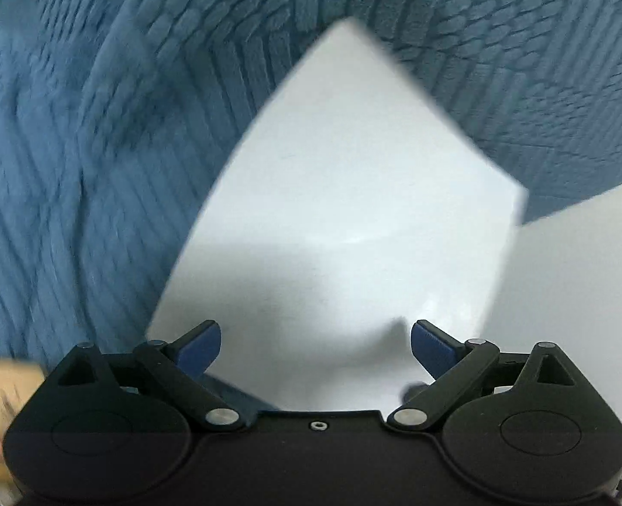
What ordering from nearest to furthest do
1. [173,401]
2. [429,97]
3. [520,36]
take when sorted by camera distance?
[173,401] < [520,36] < [429,97]

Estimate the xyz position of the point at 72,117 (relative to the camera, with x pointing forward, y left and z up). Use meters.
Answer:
(0.141, 0.144, 0.080)

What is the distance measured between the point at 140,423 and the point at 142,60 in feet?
0.509

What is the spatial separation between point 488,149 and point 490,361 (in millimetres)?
170

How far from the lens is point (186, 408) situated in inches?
2.43

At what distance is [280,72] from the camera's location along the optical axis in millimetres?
145

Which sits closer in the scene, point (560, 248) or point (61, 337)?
point (61, 337)

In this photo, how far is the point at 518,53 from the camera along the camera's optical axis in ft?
0.407

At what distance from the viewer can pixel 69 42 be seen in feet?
0.403

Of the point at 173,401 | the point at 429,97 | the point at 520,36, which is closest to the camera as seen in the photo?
the point at 173,401

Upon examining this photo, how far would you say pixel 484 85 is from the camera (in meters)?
0.149

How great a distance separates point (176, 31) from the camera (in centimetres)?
11.3

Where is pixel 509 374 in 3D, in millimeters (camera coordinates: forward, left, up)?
(81, -61, -38)

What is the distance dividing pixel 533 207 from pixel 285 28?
0.920ft

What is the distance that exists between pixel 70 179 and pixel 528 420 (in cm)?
21.6

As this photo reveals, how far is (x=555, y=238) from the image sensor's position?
0.323 metres

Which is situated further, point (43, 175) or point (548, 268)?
point (548, 268)

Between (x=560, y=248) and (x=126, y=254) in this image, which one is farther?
(x=560, y=248)

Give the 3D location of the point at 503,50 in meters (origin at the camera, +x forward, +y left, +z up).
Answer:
(0.125, -0.105, 0.108)

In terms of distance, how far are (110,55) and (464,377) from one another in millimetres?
201

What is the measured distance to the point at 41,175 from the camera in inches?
5.04

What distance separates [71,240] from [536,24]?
0.273 metres

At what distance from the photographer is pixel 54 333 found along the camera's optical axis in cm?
12.3
